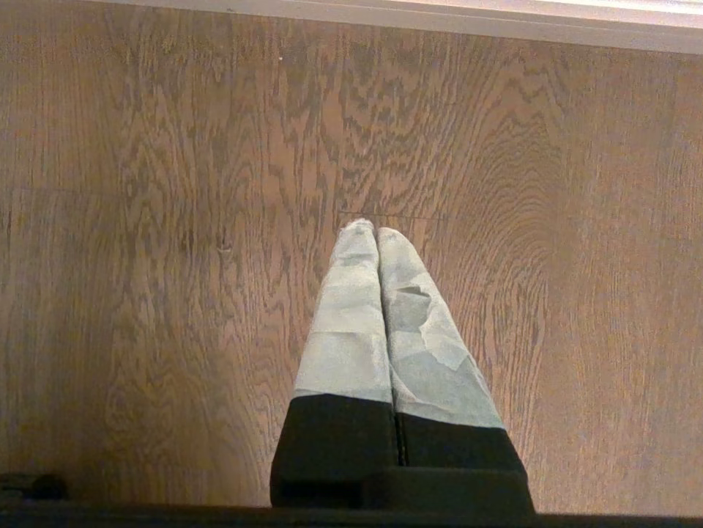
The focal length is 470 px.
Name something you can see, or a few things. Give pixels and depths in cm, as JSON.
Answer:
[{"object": "wooden floor", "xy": [77, 219], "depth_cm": 54.8}]

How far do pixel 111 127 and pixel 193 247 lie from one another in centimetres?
17.0

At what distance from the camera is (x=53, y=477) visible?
55.7 cm

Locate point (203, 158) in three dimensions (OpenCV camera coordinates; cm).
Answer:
(-17.5, -12.5, 55.4)

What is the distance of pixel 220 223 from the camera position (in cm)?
55.9

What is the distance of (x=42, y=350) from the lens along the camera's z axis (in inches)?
21.72

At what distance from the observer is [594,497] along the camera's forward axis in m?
0.609

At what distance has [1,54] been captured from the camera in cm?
53.3

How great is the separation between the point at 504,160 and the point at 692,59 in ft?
0.849

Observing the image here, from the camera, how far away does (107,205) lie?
1.802 ft

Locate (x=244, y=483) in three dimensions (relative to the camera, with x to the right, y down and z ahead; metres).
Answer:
(-0.132, 0.271, 0.577)

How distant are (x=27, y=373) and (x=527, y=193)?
64.4cm

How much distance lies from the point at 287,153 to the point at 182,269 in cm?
18.6

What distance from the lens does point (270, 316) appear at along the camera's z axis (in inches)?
22.37

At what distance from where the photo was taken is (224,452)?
57.3cm
